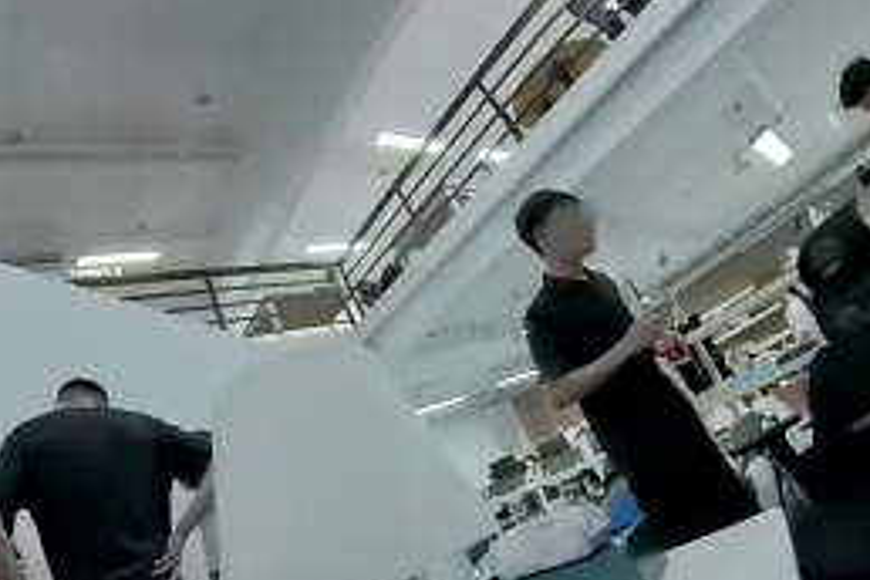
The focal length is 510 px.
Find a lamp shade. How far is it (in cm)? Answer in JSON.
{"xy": [295, 467], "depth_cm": 31.2}
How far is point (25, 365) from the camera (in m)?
2.021
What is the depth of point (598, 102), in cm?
278.9
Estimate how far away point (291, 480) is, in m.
0.308
